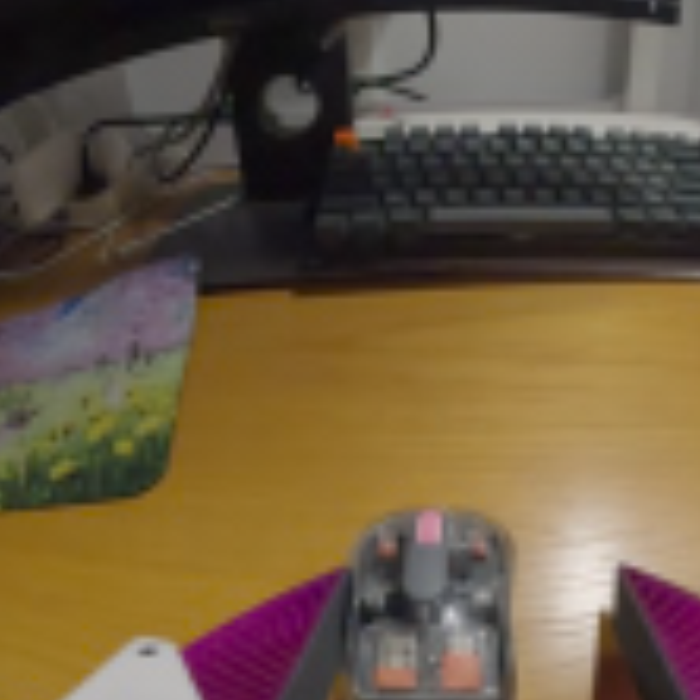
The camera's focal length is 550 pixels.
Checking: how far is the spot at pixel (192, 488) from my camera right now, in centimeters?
Approx. 26.3 centimeters.

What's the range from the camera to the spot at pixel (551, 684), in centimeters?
Approx. 16.3 centimeters.

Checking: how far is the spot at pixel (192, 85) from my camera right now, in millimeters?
Approx. 572 millimeters.

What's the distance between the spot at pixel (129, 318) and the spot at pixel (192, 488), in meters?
Approx. 0.174 meters.

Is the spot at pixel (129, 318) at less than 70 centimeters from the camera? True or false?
True.

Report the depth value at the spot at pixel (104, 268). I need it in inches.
Approx. 18.4 inches.

